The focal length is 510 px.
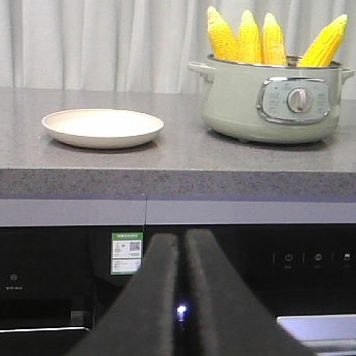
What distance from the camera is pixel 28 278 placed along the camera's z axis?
2.434 ft

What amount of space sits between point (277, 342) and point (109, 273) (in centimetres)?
70.2

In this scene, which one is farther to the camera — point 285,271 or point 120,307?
point 285,271

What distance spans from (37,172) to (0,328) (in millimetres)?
246

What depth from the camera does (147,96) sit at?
1.231 metres

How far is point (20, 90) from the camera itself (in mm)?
1092

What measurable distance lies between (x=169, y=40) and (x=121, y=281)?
0.705 m

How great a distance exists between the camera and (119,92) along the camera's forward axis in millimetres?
1267

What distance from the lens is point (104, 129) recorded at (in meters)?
0.887

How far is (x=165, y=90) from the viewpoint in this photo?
1.300m

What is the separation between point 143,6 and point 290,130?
57.7 cm

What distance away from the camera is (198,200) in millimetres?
739

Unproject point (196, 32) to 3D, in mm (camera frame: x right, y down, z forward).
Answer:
(48, -363, 1249)

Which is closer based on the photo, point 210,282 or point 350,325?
point 210,282

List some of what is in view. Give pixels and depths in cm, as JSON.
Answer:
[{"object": "pot", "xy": [233, 109], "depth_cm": 81.5}]

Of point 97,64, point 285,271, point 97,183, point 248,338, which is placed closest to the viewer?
point 248,338

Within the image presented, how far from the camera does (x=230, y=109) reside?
0.820 m

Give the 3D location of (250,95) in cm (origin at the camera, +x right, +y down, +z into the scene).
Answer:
(11.5, -13.1, 79.9)
